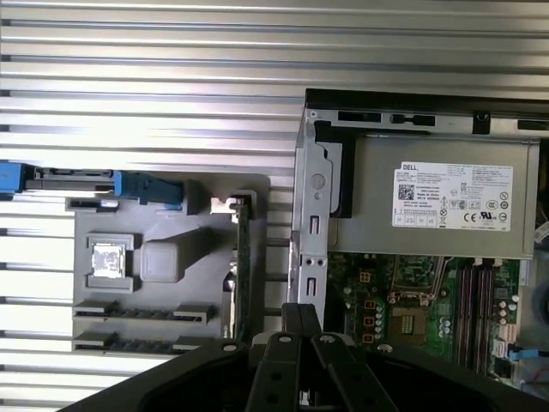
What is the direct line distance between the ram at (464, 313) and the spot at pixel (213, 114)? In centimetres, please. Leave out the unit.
34.8
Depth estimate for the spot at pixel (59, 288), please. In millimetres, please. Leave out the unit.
387
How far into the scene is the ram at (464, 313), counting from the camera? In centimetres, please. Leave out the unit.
35.8
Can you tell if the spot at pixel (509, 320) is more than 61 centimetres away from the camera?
No.
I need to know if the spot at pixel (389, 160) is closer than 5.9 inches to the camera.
No.
